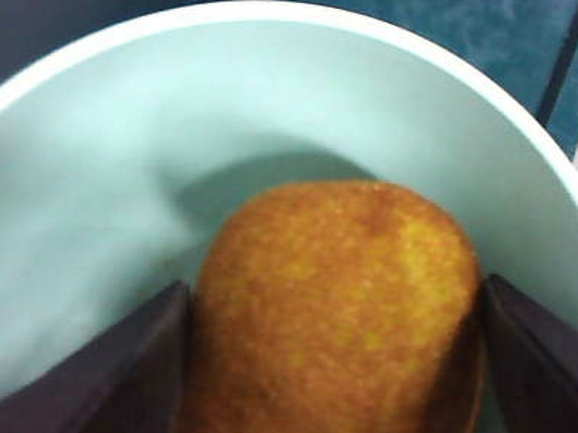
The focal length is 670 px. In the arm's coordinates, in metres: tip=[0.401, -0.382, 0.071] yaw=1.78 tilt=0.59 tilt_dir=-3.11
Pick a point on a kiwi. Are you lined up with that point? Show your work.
Kiwi: at (327, 337)
Spot straight below the gripper: (343, 298)
Error right in the picture ≈ -0.005 m
Error up in the picture ≈ -0.005 m
Picture right, in the arm's axes = (cos(yaw), sin(yaw)) = (cos(1.78), sin(1.78)) = (-0.208, 0.978)
Picture up, in the arm's axes = (-sin(yaw), cos(yaw)) = (-0.978, -0.208)
Move = error right × picture right + error up × picture up = -0.005 × (-0.208, 0.978) + (-0.005) × (-0.978, -0.208) = (0.006, -0.004) m
Goal = tip + move = (0.401, -0.382) + (0.006, -0.004) = (0.407, -0.386) m
Length of the move = √(0.006² + (-0.004)²) = 0.007 m
Lined up (within 0.02 m)? 0.007 < 0.02, so yes
